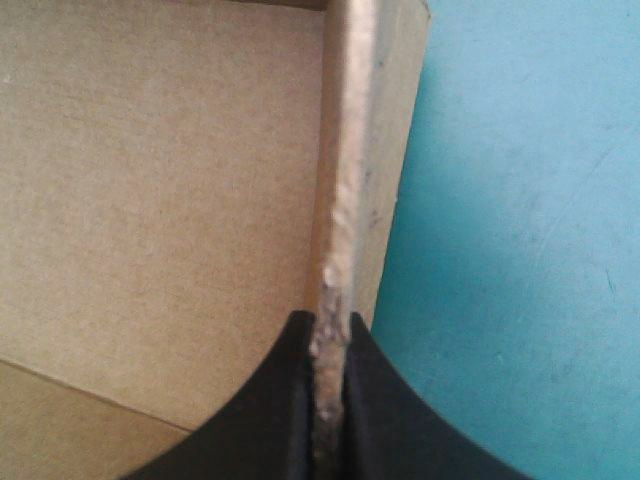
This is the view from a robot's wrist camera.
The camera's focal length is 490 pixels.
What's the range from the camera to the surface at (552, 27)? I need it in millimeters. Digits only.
181

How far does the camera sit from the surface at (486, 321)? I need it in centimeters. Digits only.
19.1

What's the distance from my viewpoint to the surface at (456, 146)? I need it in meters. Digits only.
0.191

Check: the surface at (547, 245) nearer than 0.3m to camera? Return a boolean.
true

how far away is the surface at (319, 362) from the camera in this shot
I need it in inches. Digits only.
3.7

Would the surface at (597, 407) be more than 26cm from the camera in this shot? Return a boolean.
false

